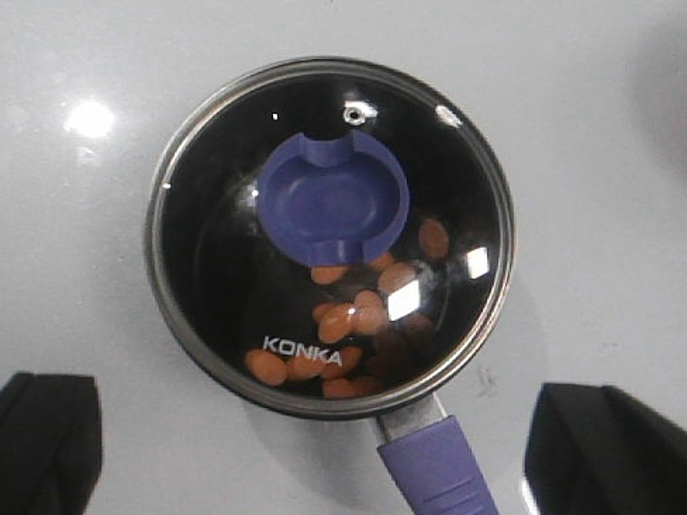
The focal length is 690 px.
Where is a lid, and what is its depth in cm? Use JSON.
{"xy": [331, 235], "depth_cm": 27.4}
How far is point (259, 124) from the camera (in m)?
0.354
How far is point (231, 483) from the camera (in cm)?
38.3
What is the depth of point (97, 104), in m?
0.429
